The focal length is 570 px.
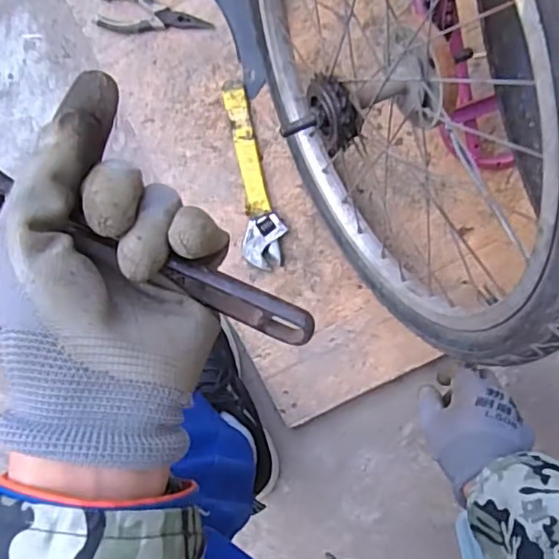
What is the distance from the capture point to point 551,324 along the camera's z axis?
0.358 metres

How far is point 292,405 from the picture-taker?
2.326 ft

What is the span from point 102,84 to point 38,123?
61.3 cm

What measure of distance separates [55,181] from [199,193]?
20.62 inches

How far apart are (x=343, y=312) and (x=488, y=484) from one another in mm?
290

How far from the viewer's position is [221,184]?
2.392 feet

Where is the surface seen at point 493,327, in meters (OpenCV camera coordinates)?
(0.157, 0.036, 0.431)

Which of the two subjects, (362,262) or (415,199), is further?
(415,199)

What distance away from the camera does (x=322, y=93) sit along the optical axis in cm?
45.2

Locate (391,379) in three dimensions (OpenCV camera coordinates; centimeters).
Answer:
(13.5, 12.3, 70.1)

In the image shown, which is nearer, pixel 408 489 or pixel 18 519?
pixel 18 519

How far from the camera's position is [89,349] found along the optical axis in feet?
0.647

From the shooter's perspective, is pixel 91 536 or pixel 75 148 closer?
pixel 91 536

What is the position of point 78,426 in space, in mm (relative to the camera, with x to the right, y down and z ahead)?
(-71, 52, 194)

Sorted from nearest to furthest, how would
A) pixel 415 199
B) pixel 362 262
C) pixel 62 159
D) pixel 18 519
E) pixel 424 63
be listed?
pixel 18 519, pixel 62 159, pixel 424 63, pixel 362 262, pixel 415 199

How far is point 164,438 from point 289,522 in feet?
1.889

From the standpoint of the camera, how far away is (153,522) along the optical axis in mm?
198

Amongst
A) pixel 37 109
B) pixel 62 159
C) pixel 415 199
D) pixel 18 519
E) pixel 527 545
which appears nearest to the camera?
pixel 18 519

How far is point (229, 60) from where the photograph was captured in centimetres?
73.2

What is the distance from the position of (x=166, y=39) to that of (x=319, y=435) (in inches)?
21.57

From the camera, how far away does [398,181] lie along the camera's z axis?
0.706 meters

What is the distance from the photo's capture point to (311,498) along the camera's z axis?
72.4 centimetres

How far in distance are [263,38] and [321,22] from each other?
10.0 centimetres
